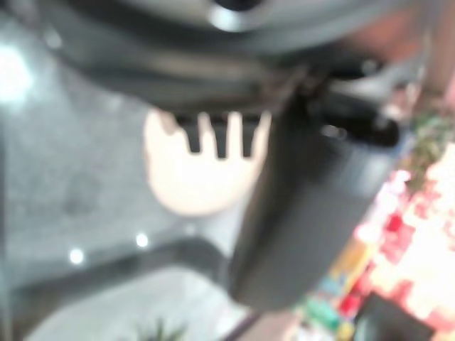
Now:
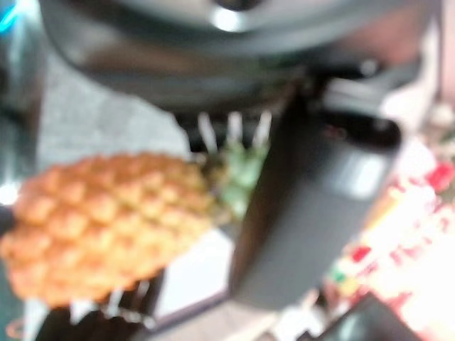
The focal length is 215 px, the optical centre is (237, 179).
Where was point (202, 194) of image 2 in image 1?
out of view
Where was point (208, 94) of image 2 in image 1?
on the gripper
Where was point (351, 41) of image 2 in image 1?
on the gripper
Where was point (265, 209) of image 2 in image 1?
on the gripper
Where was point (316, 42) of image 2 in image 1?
on the gripper
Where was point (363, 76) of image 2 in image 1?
on the gripper
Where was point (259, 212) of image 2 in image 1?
on the gripper
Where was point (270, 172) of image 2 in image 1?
on the gripper
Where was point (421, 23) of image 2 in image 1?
on the gripper
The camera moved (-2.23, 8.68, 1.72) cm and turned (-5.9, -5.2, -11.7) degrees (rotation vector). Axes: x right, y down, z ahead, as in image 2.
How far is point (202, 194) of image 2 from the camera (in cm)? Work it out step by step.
In image 1: out of view, so can't triangulate
Estimated depth ≈ 11.5 cm
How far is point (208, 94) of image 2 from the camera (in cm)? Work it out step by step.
In image 1: it moves with the camera, so can't triangulate
Estimated depth ≈ 6.3 cm
